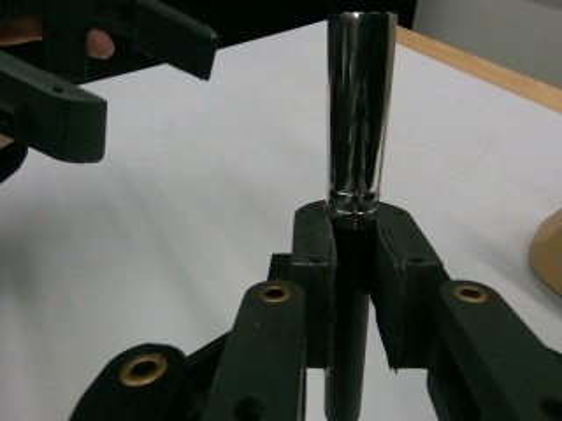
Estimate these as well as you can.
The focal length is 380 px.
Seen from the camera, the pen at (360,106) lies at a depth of 8 centimeters.
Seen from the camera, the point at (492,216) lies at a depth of 27 centimeters.
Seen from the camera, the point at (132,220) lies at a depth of 30 centimeters.
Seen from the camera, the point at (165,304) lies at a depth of 24 centimeters.
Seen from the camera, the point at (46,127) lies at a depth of 12 centimeters.
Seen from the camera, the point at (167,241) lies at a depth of 28 centimeters.
